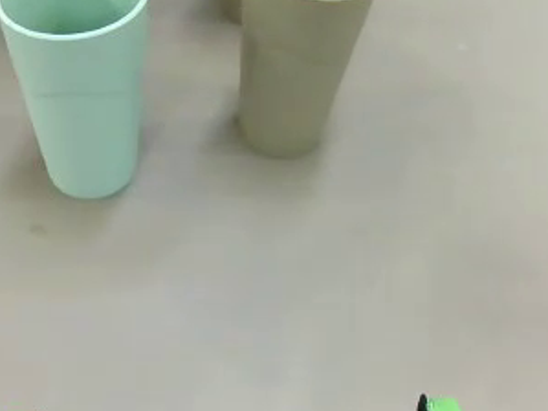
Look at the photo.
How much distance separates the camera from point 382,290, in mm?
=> 455mm
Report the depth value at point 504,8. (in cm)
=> 68.2cm
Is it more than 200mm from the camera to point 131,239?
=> yes
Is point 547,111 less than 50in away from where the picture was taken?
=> yes
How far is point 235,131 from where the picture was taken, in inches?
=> 20.5in
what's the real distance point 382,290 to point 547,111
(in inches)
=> 10.7in
